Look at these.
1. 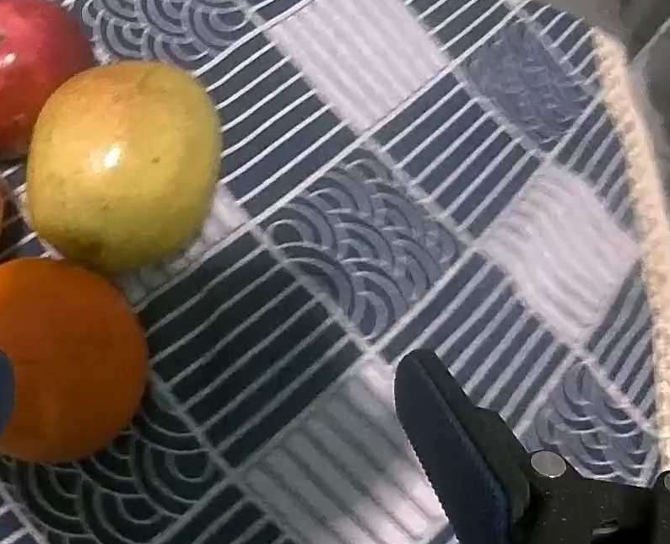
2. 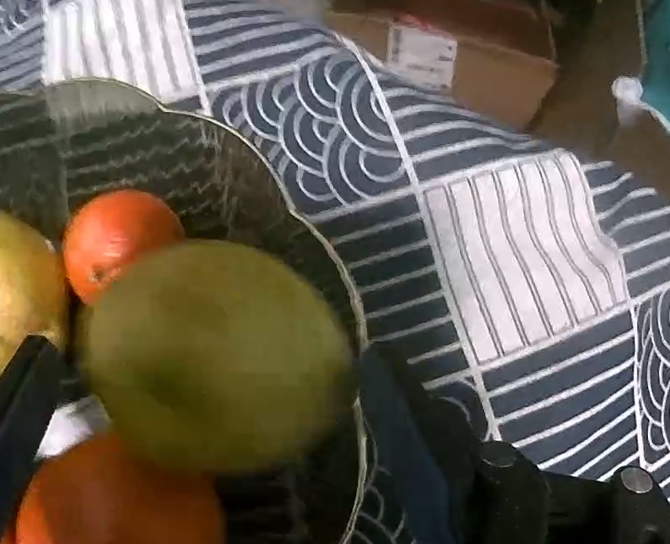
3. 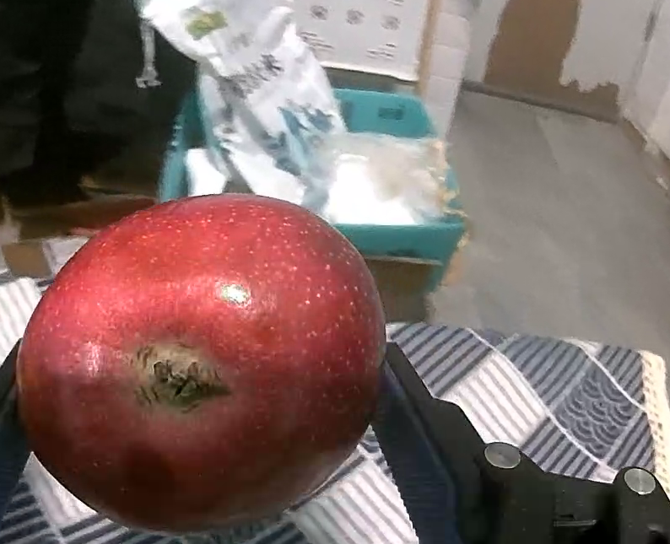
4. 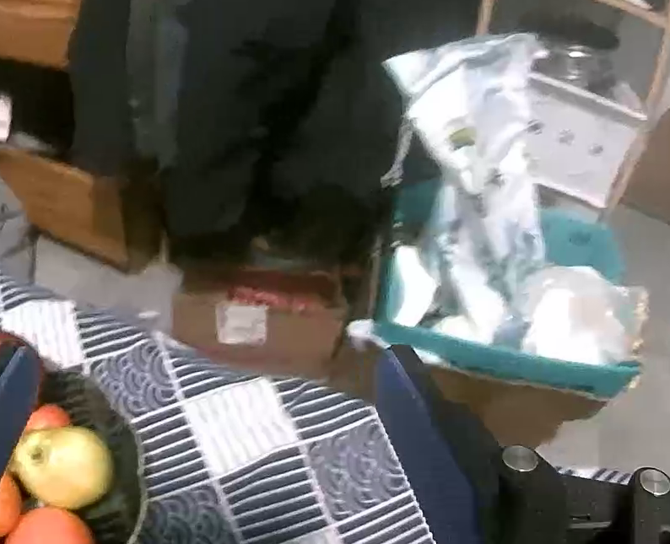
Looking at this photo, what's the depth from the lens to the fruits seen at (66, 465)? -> 29.9 cm
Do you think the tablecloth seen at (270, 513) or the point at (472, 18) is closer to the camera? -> The tablecloth seen at (270, 513)
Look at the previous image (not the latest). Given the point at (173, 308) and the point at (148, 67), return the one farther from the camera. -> The point at (148, 67)
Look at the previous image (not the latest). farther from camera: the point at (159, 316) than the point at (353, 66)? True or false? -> False
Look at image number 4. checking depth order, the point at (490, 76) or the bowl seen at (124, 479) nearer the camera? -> The bowl seen at (124, 479)
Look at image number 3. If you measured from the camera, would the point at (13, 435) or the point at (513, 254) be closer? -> The point at (13, 435)
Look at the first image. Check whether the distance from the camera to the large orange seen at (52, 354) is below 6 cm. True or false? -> False
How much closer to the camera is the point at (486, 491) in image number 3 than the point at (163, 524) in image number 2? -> 4.5 cm
